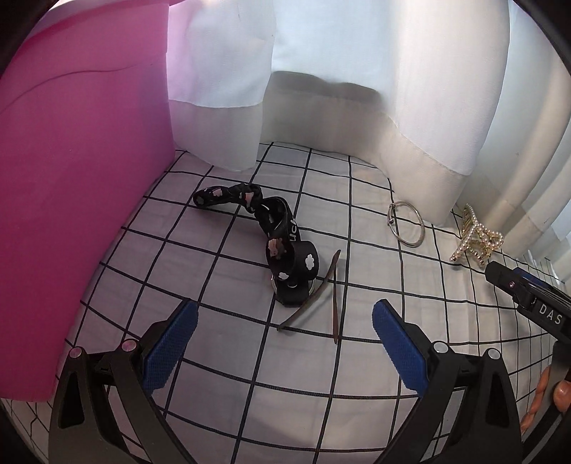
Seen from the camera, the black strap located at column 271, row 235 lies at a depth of 0.141 m.
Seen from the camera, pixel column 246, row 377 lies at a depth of 0.108 m.
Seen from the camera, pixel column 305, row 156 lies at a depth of 0.231 m.
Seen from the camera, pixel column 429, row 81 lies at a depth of 0.104 m.
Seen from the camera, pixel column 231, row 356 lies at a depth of 0.114 m.
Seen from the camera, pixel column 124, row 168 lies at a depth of 0.135 m.
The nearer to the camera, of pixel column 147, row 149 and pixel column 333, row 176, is pixel column 147, row 149.
